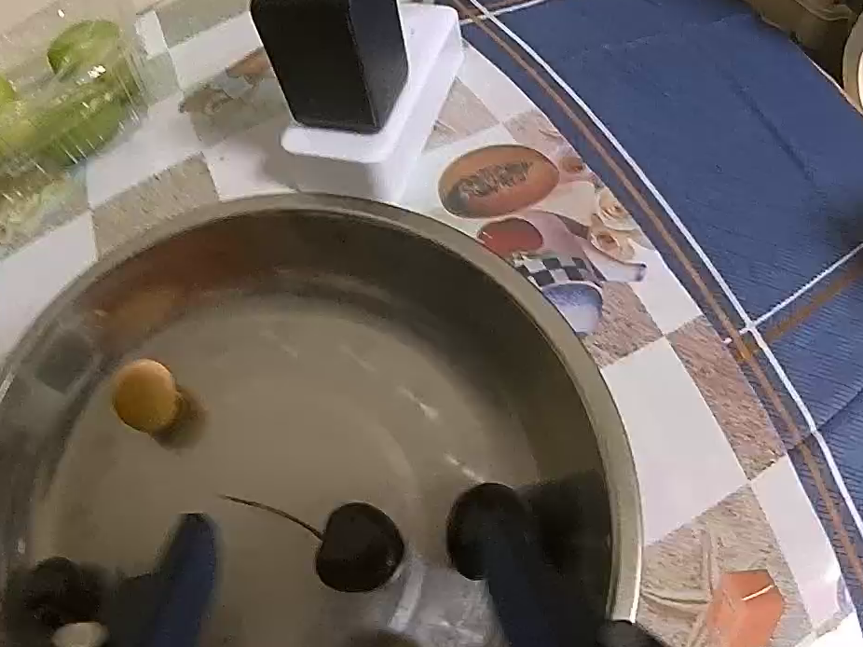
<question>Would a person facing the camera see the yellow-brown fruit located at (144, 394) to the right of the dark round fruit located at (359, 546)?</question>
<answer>yes</answer>
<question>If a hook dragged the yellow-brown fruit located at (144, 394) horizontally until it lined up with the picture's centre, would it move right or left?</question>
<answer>right</answer>
